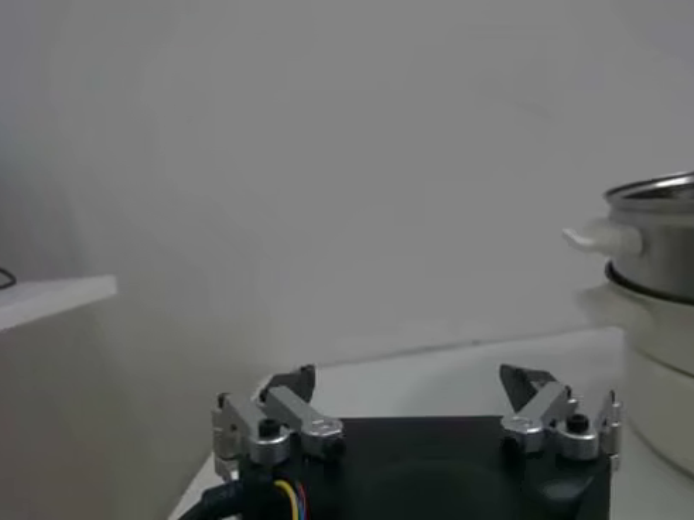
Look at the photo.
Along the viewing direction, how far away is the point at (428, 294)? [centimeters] 69.8 centimeters.
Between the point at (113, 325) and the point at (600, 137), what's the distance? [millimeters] 795 millimeters.
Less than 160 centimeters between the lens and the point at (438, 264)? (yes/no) Yes.
